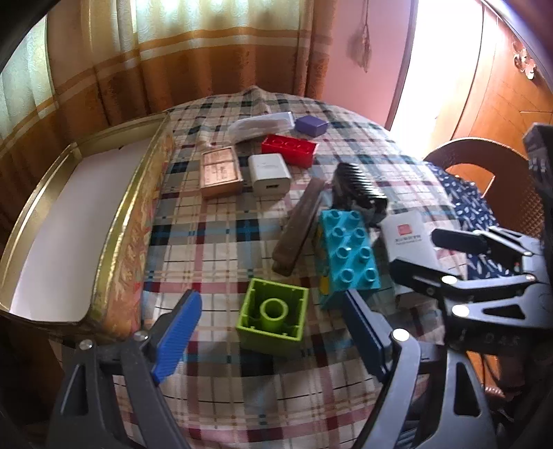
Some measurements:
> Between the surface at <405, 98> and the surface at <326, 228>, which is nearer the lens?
The surface at <326, 228>.
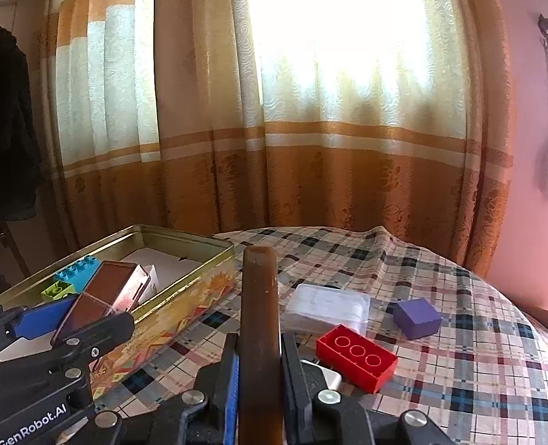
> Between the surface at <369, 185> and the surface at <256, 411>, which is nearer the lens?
The surface at <256, 411>.
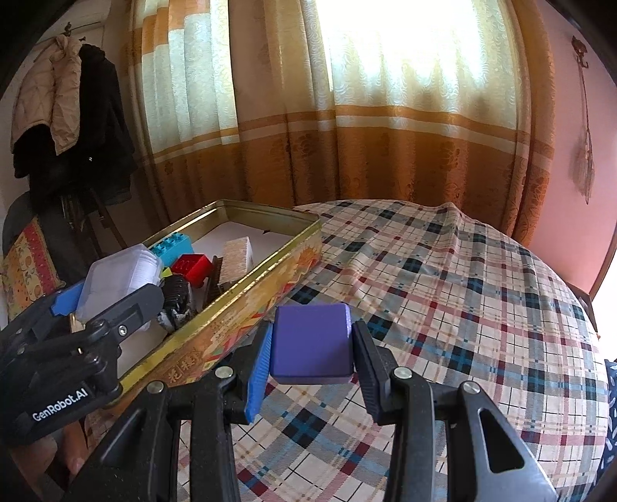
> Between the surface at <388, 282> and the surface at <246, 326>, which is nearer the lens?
The surface at <246, 326>.
